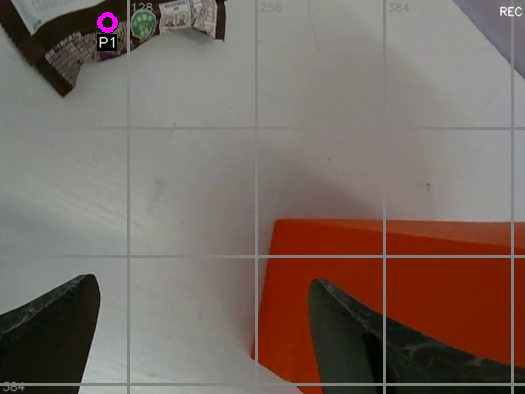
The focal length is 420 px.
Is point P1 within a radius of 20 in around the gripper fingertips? yes
